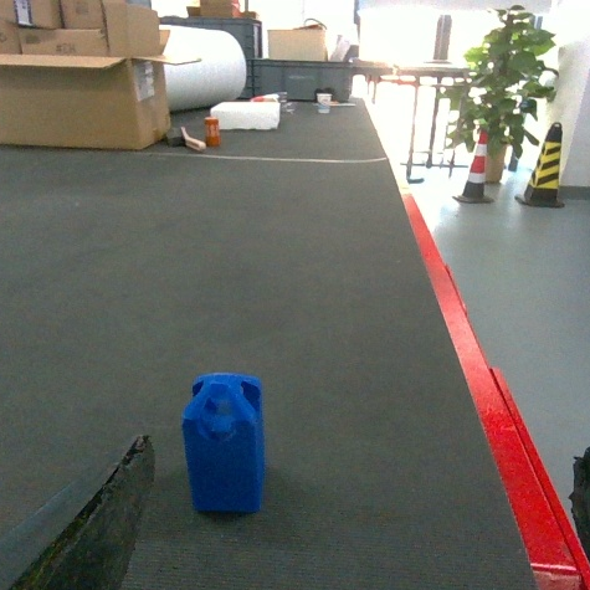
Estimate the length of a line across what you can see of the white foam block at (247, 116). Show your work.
True size ~ 24.9 cm
Opposite edges: (213, 116), (280, 116)
Size in the image = 280 - 213 = 67 px
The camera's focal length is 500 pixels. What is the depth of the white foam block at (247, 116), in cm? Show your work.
Distance from the camera = focal length * true size / size in the image = 500 * 24.9 / 67 = 185.8 cm
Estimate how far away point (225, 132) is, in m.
1.795
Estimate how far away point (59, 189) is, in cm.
103.4
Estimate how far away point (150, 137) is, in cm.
149.9
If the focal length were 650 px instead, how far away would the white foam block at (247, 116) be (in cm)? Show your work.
Distance from the camera = focal length * true size / size in the image = 650 * 24.9 / 67 = 241.6 cm
